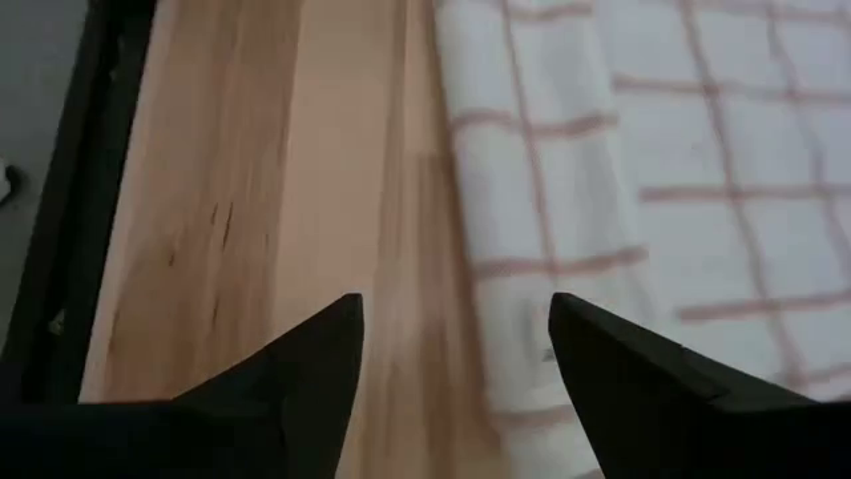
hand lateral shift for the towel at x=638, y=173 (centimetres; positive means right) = 8.6
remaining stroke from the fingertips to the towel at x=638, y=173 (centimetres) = 9.6
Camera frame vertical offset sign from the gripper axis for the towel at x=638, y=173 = up
